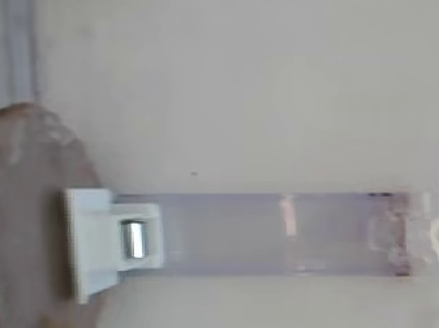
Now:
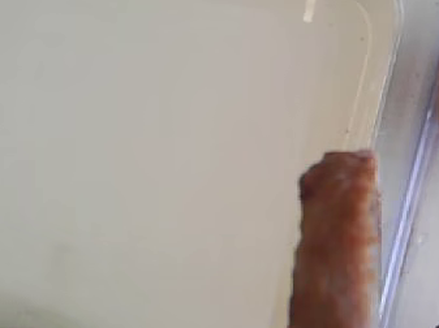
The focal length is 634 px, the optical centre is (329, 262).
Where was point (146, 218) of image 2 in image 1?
out of view
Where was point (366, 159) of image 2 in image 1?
moved
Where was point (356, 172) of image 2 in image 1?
moved
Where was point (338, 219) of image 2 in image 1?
moved
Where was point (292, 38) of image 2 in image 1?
out of view
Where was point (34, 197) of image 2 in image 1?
out of view
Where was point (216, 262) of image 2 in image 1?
out of view
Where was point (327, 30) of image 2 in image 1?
out of view
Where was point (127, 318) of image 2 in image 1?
out of view
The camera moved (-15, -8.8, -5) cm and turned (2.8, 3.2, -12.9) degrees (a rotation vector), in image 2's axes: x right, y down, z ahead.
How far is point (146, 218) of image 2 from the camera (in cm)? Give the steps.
Match in image 1: out of view, so can't triangulate
Estimated depth ≈ 30.4 cm
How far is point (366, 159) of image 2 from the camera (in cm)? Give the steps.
Match in image 1: it moved, so can't triangulate
Estimated depth ≈ 11.3 cm
